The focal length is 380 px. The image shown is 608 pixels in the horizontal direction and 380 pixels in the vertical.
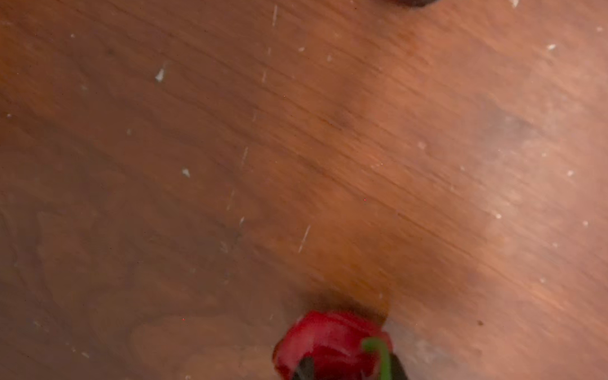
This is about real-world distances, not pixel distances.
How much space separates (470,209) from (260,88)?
0.07 meters

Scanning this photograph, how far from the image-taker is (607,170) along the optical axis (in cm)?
9.2

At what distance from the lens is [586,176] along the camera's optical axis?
0.309 feet

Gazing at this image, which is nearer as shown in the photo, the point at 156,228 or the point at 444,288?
the point at 444,288

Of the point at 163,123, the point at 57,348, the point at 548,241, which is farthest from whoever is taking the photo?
the point at 57,348

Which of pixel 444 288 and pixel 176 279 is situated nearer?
pixel 444 288

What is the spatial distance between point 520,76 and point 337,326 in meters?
0.08

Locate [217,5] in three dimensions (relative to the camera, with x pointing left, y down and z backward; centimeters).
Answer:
(2.4, -4.9, -10.8)

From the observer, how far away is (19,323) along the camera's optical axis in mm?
158

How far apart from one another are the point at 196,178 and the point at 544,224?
0.10 m

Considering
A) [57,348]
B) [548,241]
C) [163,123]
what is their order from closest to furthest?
[548,241] < [163,123] < [57,348]

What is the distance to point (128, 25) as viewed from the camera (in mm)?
117

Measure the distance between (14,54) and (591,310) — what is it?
19.0 centimetres

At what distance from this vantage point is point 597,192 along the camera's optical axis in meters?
0.10

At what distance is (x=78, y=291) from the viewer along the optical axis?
0.15 metres

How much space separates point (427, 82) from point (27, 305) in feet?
0.52

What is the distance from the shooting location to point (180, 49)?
0.376 feet

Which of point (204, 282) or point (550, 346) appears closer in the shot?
point (550, 346)

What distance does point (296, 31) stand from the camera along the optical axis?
104 millimetres

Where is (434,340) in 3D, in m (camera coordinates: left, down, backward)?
(-0.041, 0.043, -0.117)

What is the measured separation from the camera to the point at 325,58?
104 mm

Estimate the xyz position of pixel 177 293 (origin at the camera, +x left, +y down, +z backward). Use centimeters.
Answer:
(4.1, 3.2, -13.7)

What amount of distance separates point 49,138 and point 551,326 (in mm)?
166
